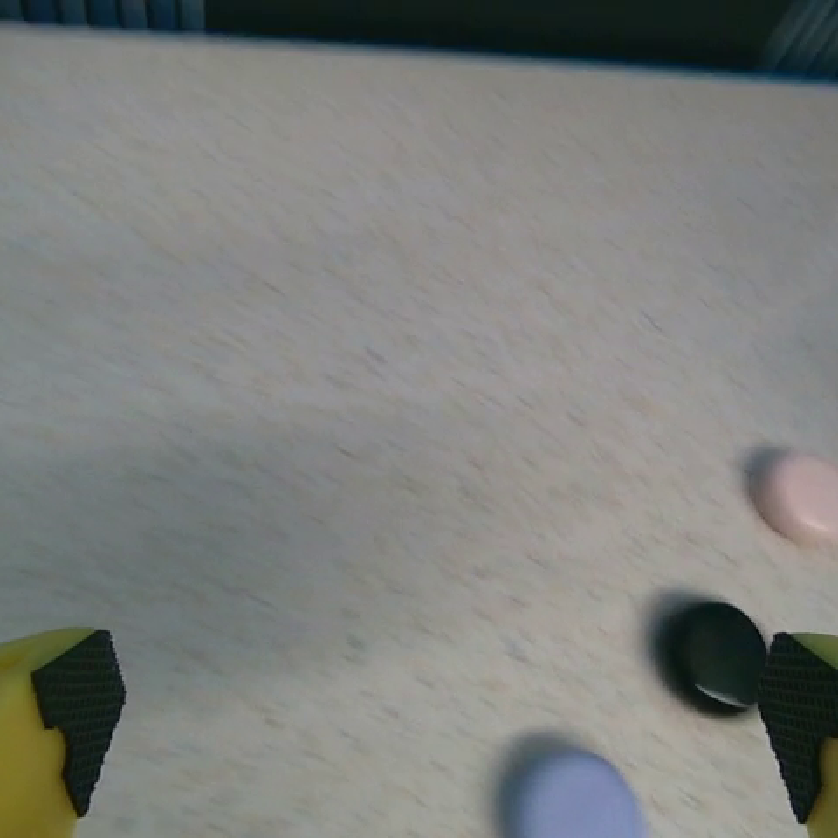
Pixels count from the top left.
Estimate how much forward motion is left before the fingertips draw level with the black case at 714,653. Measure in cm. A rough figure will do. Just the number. 14
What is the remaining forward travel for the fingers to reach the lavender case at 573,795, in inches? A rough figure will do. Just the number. 3
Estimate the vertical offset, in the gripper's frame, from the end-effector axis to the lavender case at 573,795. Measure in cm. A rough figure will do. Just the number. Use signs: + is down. 16
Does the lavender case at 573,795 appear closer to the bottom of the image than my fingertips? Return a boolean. true
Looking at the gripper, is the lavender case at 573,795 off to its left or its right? right
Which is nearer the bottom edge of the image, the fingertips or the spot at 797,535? the fingertips
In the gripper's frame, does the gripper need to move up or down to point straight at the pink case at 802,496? down
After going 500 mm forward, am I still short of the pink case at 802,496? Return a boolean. false
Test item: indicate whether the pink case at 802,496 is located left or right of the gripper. right
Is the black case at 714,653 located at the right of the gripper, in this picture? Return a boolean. true
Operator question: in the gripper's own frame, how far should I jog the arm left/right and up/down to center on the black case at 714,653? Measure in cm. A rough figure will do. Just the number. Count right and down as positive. (11, 14)
